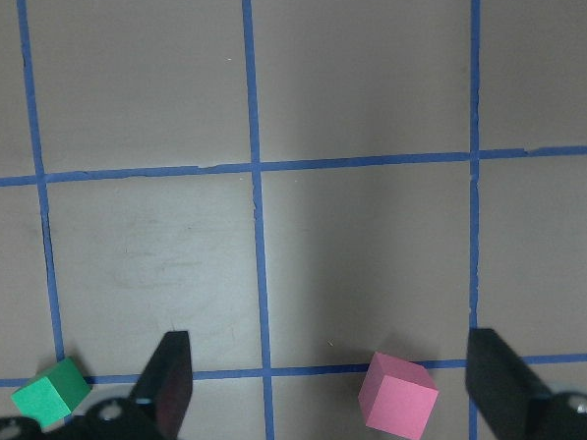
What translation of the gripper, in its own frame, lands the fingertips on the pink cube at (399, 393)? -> right: 0.089 metres, down: 0.192 metres, forward: 0.279 metres
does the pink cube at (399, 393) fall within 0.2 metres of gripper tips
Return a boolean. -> false
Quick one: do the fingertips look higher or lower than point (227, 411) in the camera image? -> higher
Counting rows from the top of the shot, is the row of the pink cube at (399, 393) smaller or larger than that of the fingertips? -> larger
